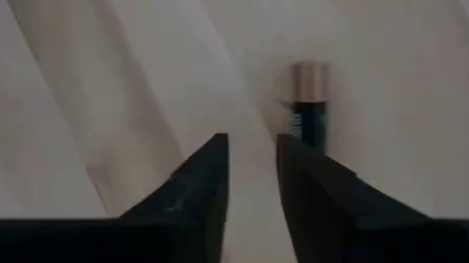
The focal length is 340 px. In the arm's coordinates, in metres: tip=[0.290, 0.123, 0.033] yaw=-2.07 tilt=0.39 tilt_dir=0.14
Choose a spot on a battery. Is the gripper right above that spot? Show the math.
Battery: pixel (310, 109)
Where the gripper would land: (267, 125)
Gap right in the picture ≈ 0.018 m
Gap up in the picture ≈ 0.009 m
Picture right, in the arm's axes = (cos(yaw), sin(yaw)) = (cos(-2.07), sin(-2.07)) = (-0.479, -0.878)
Picture up, in the arm's axes = (-sin(yaw), cos(yaw)) = (0.878, -0.479)
Move = gap right * picture right + gap up * picture up = 0.018 * (-0.479, -0.878) + 0.009 * (0.878, -0.479) = (-0.001, -0.020) m
Target = tip + move = (0.290, 0.123) + (-0.001, -0.020) = (0.289, 0.103) m
Length of the move = sqrt((-0.001)^2 + (-0.020)^2) = 0.02002 m
Lined up (within 0.02 m)? 0.02002 >= 0.02, so no
